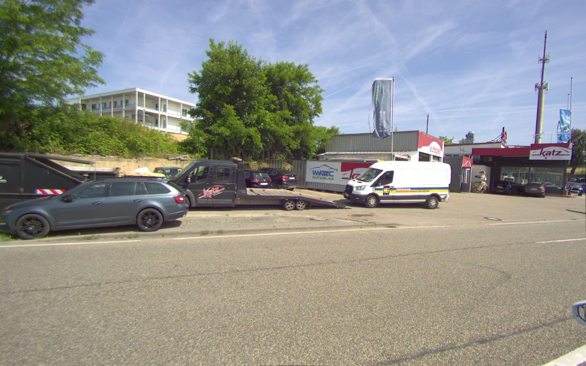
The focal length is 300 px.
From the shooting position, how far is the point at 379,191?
52.1 ft

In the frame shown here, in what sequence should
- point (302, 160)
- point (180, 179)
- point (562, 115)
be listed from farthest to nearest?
point (562, 115) > point (302, 160) > point (180, 179)

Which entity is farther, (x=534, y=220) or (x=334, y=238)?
(x=534, y=220)

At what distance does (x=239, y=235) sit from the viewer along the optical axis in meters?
8.56

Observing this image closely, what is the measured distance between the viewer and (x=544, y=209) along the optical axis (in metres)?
18.8

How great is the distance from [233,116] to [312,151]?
9.56 meters

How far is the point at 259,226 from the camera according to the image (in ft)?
31.3

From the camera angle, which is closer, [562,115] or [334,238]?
[334,238]

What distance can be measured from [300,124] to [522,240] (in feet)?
66.9

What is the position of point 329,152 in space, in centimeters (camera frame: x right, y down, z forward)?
(269, -248, 2387)

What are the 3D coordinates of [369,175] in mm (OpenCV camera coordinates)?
(3942, -490, 16009)

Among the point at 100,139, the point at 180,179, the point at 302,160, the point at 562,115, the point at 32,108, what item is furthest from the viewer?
the point at 562,115

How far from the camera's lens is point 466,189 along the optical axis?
28660mm

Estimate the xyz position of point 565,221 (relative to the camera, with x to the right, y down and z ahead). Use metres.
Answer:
(12.68, 1.63, 14.09)

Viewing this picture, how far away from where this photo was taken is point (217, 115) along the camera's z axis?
71.0 ft

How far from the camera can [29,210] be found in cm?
755

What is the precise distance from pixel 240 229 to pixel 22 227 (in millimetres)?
5415

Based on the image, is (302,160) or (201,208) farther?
(302,160)

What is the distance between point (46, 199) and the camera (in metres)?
7.74

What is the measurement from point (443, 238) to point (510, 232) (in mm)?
3437

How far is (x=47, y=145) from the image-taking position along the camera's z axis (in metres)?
14.4

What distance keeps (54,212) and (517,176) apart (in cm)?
4193

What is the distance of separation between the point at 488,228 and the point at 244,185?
9706mm
